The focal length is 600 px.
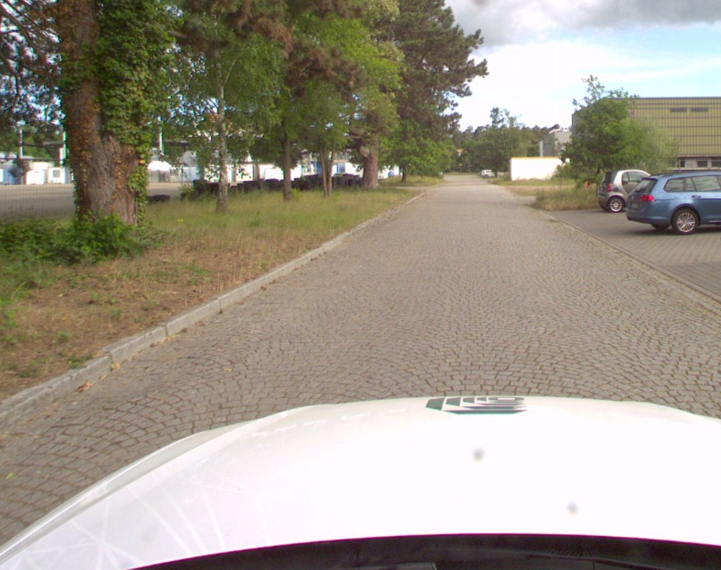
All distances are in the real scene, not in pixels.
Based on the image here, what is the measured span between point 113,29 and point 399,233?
26.0ft

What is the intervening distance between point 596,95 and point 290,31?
56.0 ft

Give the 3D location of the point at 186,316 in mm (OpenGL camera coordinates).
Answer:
(-1732, -280, -6870)

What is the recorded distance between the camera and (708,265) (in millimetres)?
9140

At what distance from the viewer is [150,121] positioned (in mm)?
9492

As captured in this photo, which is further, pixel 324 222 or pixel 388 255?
pixel 324 222

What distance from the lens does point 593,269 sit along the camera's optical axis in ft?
29.3

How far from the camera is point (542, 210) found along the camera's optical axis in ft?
76.1

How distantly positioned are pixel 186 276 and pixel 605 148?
20327 mm

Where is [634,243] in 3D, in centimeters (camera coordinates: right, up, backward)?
(597, 81, -1232)

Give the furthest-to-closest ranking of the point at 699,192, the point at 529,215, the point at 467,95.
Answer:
the point at 467,95 → the point at 529,215 → the point at 699,192

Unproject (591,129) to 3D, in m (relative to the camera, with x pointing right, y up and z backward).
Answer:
(9.71, 6.30, -23.36)

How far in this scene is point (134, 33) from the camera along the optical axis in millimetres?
8936

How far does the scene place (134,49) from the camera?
9008 millimetres

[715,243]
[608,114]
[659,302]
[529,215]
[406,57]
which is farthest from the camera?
[406,57]

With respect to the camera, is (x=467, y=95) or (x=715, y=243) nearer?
(x=715, y=243)

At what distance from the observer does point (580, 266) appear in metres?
9.24

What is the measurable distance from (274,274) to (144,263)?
176 centimetres

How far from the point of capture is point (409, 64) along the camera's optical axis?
2767cm

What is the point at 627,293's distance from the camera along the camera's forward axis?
7.17 m

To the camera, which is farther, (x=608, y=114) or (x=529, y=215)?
(x=608, y=114)

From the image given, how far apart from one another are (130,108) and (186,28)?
2.69 metres

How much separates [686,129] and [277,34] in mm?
72984
